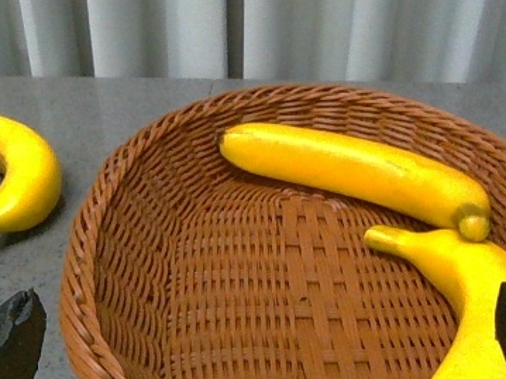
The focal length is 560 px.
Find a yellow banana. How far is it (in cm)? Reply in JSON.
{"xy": [409, 182], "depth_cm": 34.0}
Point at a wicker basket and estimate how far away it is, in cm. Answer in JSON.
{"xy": [255, 351], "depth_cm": 27.4}
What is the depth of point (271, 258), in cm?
33.6
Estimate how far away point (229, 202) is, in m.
0.39
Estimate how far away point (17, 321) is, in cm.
8.9
